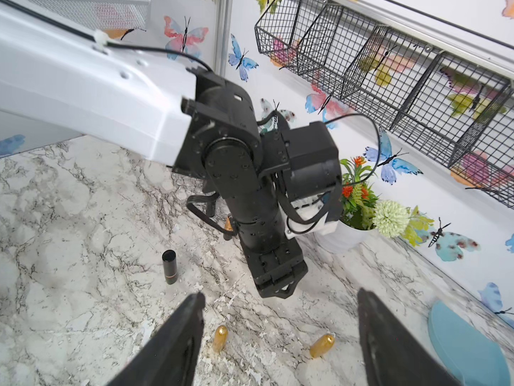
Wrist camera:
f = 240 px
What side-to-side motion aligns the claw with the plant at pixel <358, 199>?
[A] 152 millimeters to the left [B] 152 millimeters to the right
[B] 152 millimeters to the right
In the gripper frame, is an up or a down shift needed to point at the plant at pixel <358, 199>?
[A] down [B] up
[A] down
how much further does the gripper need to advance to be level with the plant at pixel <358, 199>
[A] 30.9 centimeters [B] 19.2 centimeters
[A] 30.9 centimeters
